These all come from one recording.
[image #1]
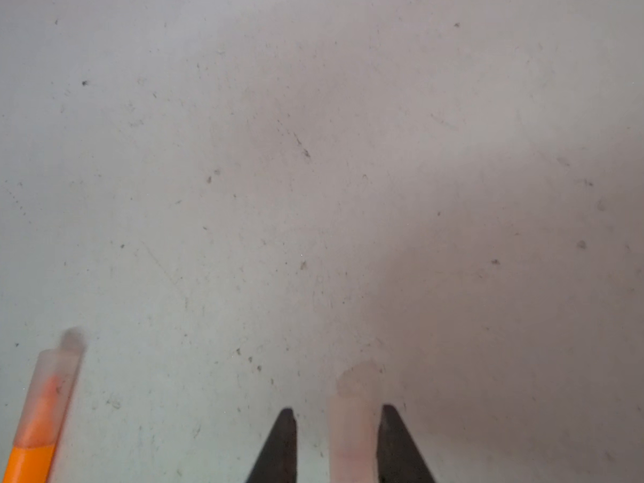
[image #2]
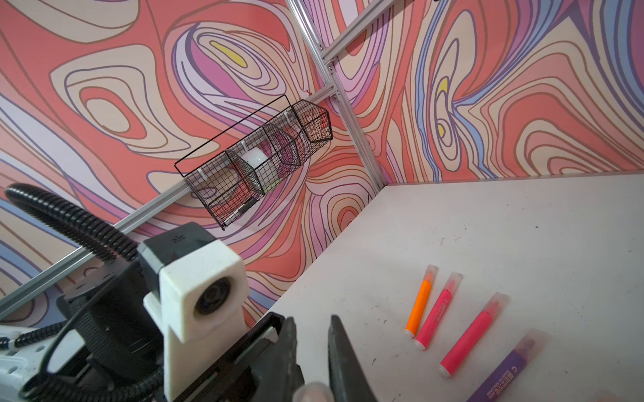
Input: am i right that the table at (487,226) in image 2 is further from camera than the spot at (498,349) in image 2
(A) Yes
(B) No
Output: A
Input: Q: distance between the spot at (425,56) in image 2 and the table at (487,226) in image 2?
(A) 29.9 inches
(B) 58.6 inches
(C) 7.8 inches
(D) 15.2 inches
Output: D
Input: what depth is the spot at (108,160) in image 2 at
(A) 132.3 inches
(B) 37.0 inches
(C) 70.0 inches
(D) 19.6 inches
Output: D
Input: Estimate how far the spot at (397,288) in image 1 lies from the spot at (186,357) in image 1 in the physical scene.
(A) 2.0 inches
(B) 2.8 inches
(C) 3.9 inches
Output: C
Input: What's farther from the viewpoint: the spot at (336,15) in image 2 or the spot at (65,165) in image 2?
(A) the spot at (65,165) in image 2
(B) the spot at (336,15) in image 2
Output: B
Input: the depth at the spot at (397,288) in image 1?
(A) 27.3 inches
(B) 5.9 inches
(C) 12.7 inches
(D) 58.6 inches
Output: B
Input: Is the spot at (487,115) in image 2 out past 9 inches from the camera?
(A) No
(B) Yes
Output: B
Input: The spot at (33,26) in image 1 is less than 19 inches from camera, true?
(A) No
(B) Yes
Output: B
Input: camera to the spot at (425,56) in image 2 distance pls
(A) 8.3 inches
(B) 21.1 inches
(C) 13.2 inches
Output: B
